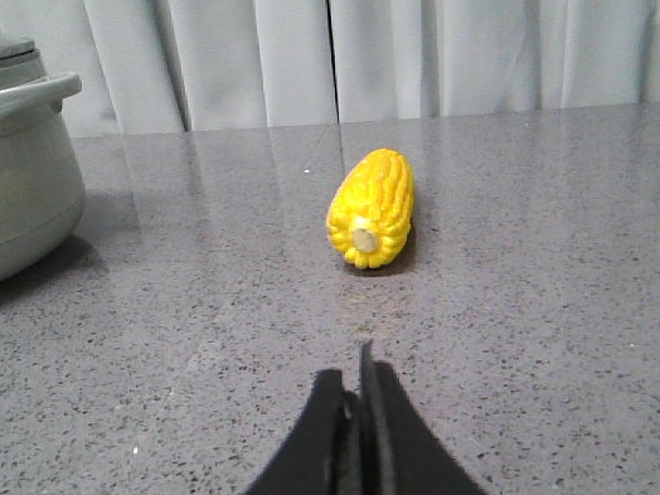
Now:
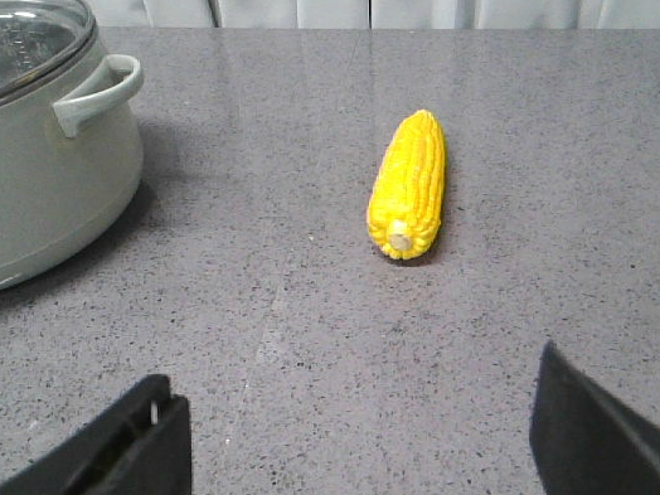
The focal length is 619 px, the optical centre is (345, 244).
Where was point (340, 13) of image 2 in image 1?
[308, 110]
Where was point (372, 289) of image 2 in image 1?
[334, 297]
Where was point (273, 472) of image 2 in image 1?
[194, 479]
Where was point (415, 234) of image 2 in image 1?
[380, 232]
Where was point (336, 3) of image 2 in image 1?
[303, 99]
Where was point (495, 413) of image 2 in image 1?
[491, 397]
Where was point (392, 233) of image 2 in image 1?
[354, 229]
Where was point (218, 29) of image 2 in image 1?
[187, 133]
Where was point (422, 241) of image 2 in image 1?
[390, 239]
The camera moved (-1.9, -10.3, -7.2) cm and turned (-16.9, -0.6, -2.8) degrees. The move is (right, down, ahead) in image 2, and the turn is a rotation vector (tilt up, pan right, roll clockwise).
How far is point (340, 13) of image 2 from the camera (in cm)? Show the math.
Same point in image 1: (308, 110)
Lens distortion: small
Corrected for the turn = (308, 110) rotated by (16.9, 0.6, 2.8) degrees = (323, -102)
Parallax in y = -102 - 13 = -115 px
Pixels from centre = -102 - 244 = -346 px
Depth = (focal length · move down - pixels from centre · move ahead) / parallax = (619 · (-10.3) - (-346) · (-7.2)) / (-115) = (-6375.7 - 2491.2) / (-115) = -8866.9 / (-115) = 77.1 cm
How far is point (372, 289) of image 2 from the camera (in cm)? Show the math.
Same point in image 1: (334, 297)
Lens distortion: small
Corrected for the turn = (334, 297) rotated by (16.9, 0.6, 2.8) degrees = (342, 112)
Parallax in y = 112 - 289 = -177 px
Pixels from centre = 112 - 244 = -132 px
Depth = (focal length · move down - pixels from centre · move ahead) / parallax = (619 · (-10.3) - (-132) · (-7.2)) / (-177) = (-6375.7 - 950.4) / (-177) = -7326.1 / (-177) = 41.4 cm
